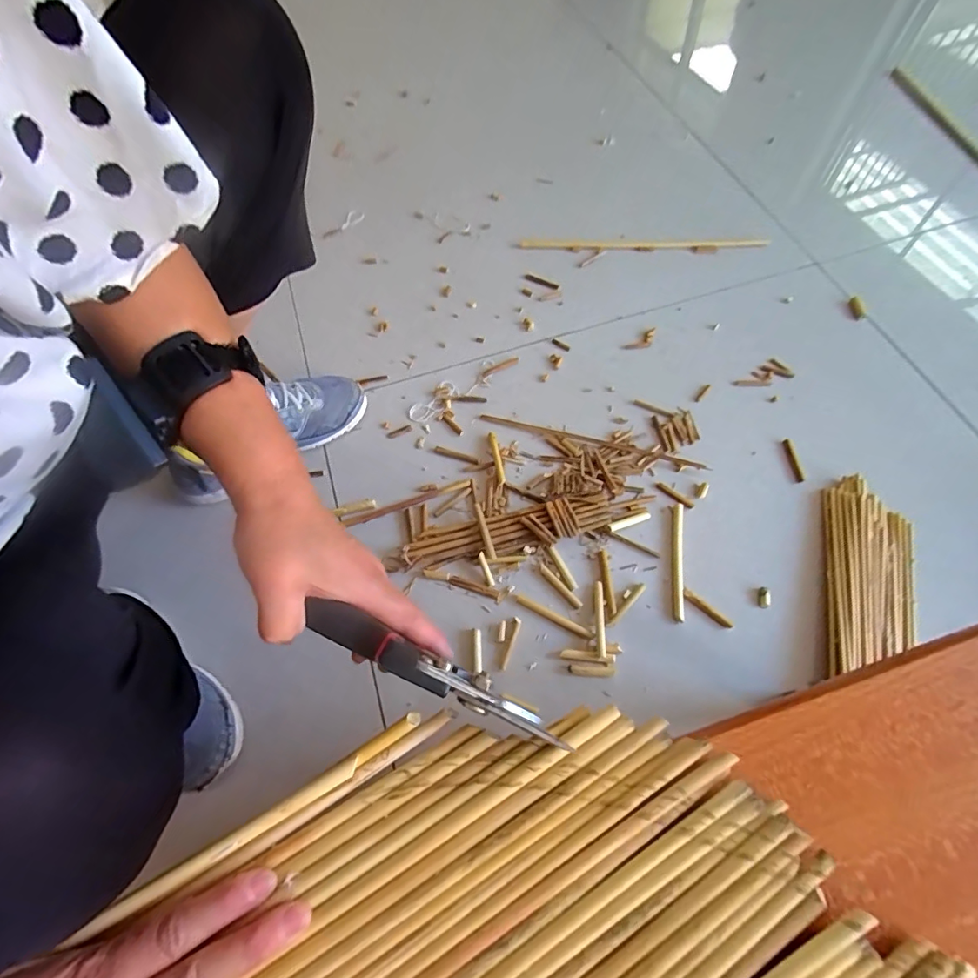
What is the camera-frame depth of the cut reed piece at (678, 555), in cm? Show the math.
Edges: (677, 503), (677, 622)
Physical size across the line of sight ≈ 13.9 cm
Size in pixels = 622 − 503 = 119 px
Focal length ≈ 490 px
Depth = focal length × physical size / size in pixels = 490 × 13.9 / 119 = 57.2 cm
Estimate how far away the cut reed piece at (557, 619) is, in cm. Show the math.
Edges: (511, 594), (592, 637)
Physical size across the line of sight ≈ 10.2 cm
Size in pixels = √((592 − 511)² + (637 − 594)²) = 92 px
Depth = focal length × physical size / size in pixels = 490 × 10.2 / 92 = 54.3 cm
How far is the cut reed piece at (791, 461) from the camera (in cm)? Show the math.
Edges: (784, 438), (801, 483)
Physical size across the line of sight ≈ 6.1 cm
Size in pixels = √((801 − 784)² + (483 − 438)²) = 48 px
Depth = focal length × physical size / size in pixels = 490 × 6.1 / 48 = 62.3 cm
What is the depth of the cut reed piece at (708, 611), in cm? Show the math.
Edges: (683, 591), (732, 628)
Physical size across the line of sight ≈ 6.8 cm
Size in pixels = √((732 − 683)² + (628 − 591)²) = 61 px
Depth = focal length × physical size / size in pixels = 490 × 6.8 / 61 = 54.6 cm
